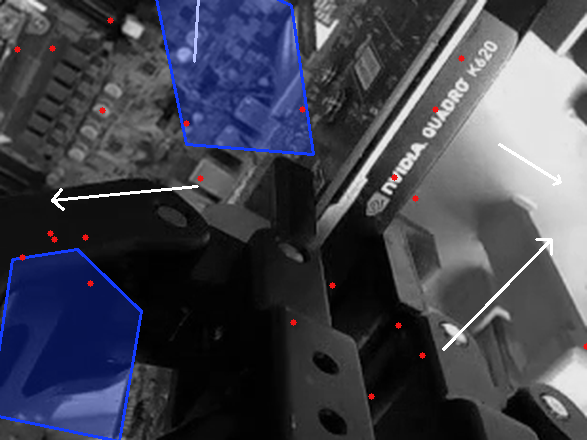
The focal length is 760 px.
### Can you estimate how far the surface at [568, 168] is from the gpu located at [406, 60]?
The direct distance between the gpu located at [406, 60] and the surface at [568, 168] works out to 31.2 cm.

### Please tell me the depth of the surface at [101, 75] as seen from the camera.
The z-distance from the camera to the surface at [101, 75] is 37.1 cm.

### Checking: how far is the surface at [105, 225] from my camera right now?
In this image, the depth of the surface at [105, 225] is roughly 9.6 cm.

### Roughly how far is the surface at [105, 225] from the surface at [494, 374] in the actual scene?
A string stretched from the surface at [105, 225] to the surface at [494, 374] would measure 32.9 cm.

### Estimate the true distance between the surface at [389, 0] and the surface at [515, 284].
The real-world distance between the surface at [389, 0] and the surface at [515, 284] is approximately 25.7 cm.

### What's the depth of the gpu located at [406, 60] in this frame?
Seen from the camera, the gpu located at [406, 60] lies at a depth of 12.7 cm.

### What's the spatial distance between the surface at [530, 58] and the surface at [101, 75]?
The segment joining the surface at [530, 58] and the surface at [101, 75] has a length of 21.4 cm.

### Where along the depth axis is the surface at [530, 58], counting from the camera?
Seen from the camera, the surface at [530, 58] lies at a depth of 38.3 cm.

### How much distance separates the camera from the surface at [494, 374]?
Along the camera's viewing axis, the surface at [494, 374] is 38.9 cm out.

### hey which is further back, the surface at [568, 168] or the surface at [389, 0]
Between the surface at [389, 0] and the surface at [568, 168], the one that lies farther from the camera is the surface at [568, 168].

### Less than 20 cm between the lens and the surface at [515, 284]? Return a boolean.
False

